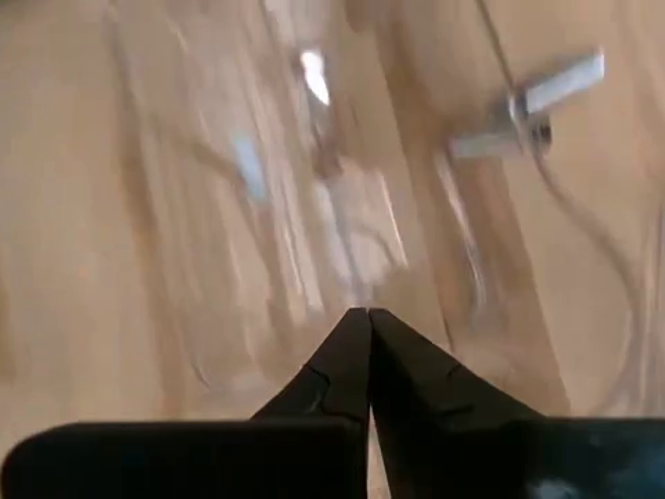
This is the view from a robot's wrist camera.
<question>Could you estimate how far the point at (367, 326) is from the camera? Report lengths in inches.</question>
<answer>Looks like 3.6 inches.</answer>
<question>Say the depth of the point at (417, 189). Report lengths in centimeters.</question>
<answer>About 21.3 centimeters.</answer>
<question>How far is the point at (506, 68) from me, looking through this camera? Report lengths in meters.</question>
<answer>Approximately 0.212 meters.</answer>
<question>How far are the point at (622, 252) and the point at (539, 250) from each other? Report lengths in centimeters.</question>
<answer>It comes to 3.5 centimeters.</answer>
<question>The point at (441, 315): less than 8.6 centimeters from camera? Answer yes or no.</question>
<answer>No</answer>
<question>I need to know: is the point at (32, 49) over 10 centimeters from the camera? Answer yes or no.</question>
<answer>Yes</answer>
